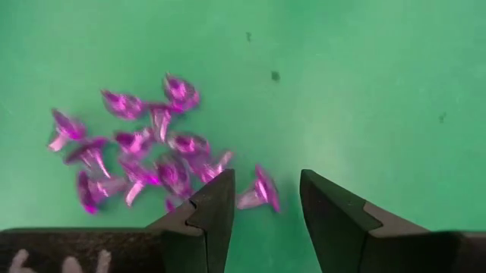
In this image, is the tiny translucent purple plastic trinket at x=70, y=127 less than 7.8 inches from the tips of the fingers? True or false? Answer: true
